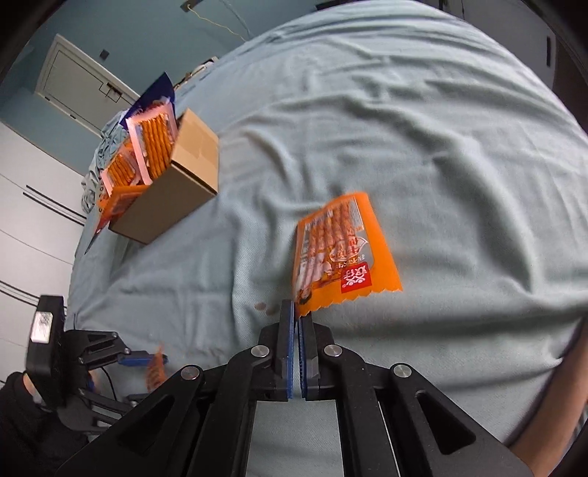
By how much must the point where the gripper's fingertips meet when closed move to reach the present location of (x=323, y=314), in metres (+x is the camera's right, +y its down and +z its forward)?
(0.017, 0.003, 0.009)

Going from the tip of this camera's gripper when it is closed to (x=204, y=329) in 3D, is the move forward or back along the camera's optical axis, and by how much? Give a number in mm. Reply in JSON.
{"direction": "forward", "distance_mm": 51}

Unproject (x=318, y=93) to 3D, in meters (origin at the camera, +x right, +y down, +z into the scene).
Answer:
(0.026, -0.169, 0.210)

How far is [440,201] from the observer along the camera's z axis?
119mm

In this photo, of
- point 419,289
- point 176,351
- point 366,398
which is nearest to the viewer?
point 366,398

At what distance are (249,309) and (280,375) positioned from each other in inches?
3.90

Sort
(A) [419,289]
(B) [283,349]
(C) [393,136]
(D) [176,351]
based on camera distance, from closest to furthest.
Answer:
(B) [283,349]
(A) [419,289]
(C) [393,136]
(D) [176,351]

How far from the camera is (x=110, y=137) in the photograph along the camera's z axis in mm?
696

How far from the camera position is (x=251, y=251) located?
0.588 feet

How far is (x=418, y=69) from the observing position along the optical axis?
0.164 meters

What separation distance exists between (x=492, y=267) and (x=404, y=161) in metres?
0.090

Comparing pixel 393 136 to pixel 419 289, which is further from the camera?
pixel 393 136

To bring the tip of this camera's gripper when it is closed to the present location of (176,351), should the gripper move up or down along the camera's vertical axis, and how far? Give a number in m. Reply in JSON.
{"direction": "down", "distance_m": 0.062}

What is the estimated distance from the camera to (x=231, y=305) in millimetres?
175

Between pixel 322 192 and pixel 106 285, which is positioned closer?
pixel 322 192

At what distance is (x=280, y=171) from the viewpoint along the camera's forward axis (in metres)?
0.191

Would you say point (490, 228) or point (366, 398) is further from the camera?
point (490, 228)

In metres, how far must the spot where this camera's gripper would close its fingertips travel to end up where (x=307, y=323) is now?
0.030

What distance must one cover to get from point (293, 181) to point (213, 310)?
124mm

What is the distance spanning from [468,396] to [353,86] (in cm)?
27.5

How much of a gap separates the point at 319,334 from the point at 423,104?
197 mm

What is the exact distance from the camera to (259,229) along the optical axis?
18.2 cm

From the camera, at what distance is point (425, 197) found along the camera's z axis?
12.5cm

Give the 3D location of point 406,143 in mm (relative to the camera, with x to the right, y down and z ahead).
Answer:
(81, -78, 142)

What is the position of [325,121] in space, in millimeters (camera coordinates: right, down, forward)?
(28, -116, 187)

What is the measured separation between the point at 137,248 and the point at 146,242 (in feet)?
0.107

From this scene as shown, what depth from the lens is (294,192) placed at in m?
0.177
